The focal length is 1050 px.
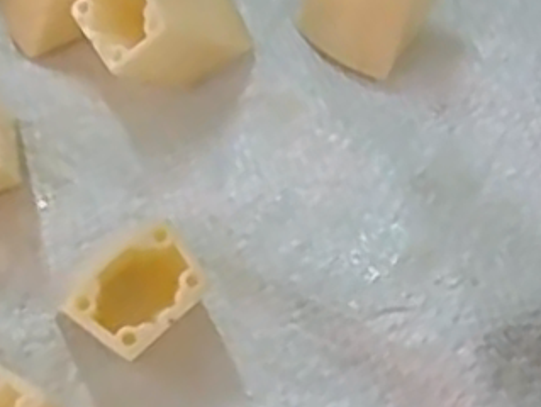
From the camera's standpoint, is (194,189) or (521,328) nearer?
(521,328)

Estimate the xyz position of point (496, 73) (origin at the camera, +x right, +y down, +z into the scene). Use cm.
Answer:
(7.3, -4.2, 33.7)

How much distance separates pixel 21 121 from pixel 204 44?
2.66 inches

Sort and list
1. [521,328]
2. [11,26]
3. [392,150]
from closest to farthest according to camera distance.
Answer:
1. [521,328]
2. [392,150]
3. [11,26]

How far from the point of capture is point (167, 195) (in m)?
0.331

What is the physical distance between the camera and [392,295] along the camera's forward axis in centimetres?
29.9

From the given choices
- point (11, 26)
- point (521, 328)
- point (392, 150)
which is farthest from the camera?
point (11, 26)

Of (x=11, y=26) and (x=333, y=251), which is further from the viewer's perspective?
(x=11, y=26)

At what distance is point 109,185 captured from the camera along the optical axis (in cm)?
33.7

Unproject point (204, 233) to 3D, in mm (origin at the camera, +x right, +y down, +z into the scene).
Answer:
(-20, 9, 323)

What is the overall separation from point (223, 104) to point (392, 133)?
2.22 inches

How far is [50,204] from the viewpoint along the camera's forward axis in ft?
1.103

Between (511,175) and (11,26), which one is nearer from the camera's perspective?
(511,175)

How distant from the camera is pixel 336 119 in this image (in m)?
0.334

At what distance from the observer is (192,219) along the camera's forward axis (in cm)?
32.6

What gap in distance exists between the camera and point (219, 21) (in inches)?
13.53

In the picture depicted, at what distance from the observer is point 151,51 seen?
0.326 metres

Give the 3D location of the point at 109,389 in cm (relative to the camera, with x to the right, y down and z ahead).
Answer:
(-4.6, 5.3, 30.5)

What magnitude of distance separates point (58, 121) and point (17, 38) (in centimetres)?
3.7

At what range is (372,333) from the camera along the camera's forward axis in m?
0.297

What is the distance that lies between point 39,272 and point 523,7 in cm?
17.8

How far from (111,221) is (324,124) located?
7.3 cm

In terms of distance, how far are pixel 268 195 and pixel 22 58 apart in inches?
4.02
